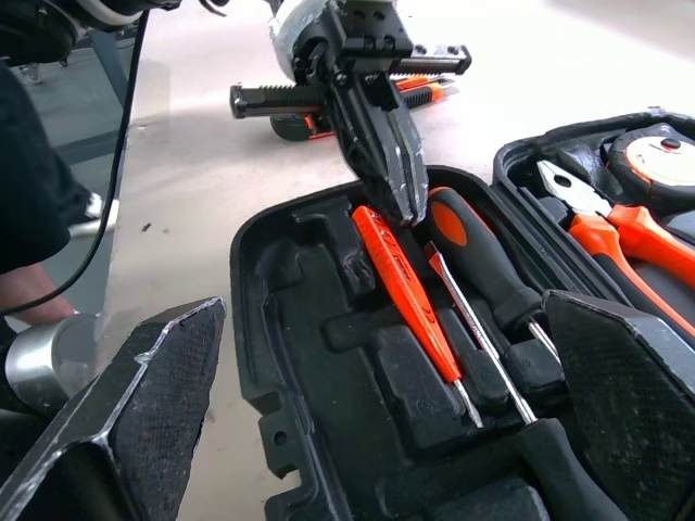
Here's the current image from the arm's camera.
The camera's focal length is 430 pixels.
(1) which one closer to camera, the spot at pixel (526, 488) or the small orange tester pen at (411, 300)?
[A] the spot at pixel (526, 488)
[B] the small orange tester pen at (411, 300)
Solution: A
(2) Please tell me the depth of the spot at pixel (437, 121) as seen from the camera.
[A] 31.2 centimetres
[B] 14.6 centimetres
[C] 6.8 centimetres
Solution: A
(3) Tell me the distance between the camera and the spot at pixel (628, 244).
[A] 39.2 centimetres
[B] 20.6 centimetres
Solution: B
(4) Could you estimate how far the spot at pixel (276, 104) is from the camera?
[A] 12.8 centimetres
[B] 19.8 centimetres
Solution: B
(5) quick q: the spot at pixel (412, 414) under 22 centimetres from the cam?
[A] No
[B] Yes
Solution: B
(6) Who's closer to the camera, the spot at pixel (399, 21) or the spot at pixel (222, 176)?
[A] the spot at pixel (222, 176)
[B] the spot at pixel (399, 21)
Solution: B
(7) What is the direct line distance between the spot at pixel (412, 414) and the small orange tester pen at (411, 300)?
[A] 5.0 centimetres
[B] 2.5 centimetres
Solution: A
